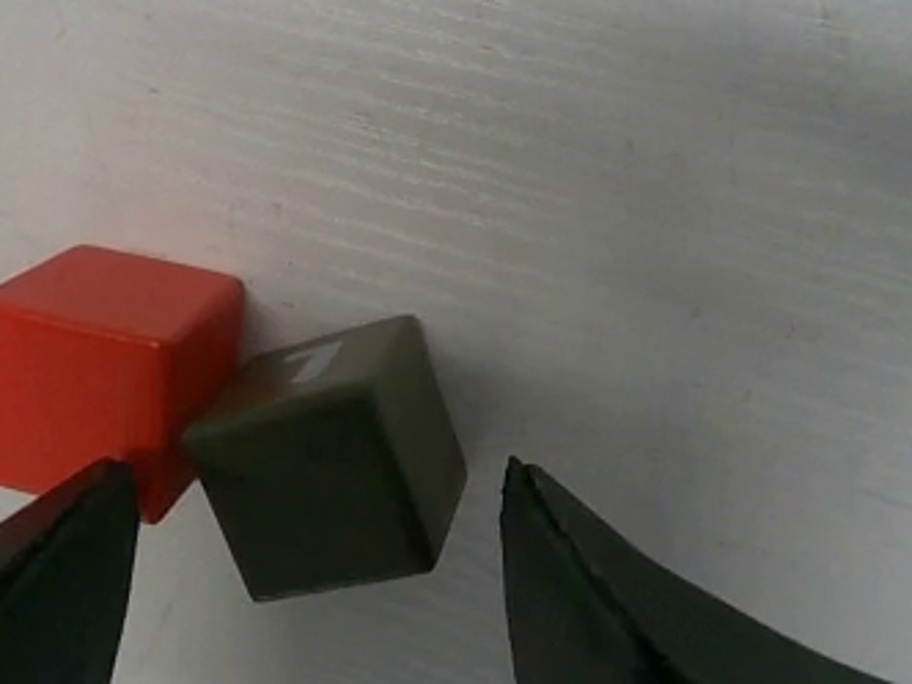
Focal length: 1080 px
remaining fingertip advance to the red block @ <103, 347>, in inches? Around 0.5 inches to go.
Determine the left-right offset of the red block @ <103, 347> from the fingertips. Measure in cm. Roughly 2.9 centimetres to the left.
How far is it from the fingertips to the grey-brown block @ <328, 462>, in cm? 0.8 centimetres in a straight line.
